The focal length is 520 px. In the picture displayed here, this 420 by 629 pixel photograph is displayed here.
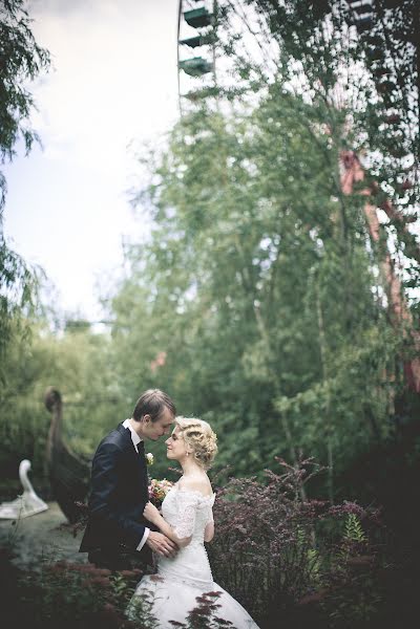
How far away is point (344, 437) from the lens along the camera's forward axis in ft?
22.4

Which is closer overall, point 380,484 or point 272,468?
point 380,484

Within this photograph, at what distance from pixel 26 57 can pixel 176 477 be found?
22.9 feet

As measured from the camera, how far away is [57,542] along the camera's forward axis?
5.63 m

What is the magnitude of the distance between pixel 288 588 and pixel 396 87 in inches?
156

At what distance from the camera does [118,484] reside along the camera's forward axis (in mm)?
2867

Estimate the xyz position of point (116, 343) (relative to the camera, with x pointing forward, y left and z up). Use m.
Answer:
(11.60, 2.11, -0.65)

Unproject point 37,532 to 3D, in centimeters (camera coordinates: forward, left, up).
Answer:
(642, 215, -271)

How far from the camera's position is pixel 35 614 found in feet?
6.81

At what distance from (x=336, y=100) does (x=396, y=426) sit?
12.3 feet

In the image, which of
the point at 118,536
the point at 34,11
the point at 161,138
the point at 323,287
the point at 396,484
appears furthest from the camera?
the point at 161,138

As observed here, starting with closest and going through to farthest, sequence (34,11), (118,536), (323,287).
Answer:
(118,536), (34,11), (323,287)

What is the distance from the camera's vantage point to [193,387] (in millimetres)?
10172

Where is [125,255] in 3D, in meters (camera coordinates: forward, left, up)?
(10.97, 1.80, 1.26)

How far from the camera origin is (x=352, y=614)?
8.09 ft

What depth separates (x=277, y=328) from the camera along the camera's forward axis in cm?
943

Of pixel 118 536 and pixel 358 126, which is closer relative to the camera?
pixel 118 536

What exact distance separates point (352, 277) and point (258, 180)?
7.98ft

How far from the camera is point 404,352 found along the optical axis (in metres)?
5.27

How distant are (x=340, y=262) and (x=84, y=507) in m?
5.25

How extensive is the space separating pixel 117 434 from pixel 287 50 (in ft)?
13.7

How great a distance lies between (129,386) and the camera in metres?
10.7

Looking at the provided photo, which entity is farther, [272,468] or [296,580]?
[272,468]
